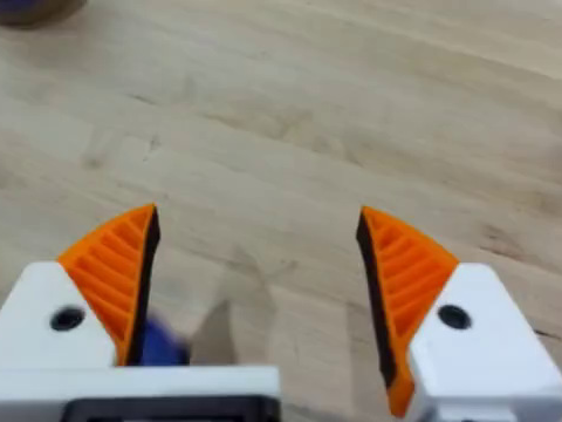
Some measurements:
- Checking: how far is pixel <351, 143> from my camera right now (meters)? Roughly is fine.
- 0.42 meters
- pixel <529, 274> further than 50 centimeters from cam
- no
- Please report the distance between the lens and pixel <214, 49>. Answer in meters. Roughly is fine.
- 0.42 meters
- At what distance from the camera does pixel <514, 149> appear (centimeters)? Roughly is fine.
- 42 centimeters
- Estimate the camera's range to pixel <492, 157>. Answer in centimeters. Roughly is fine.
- 42 centimeters
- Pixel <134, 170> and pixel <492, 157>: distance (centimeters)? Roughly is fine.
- 34 centimeters
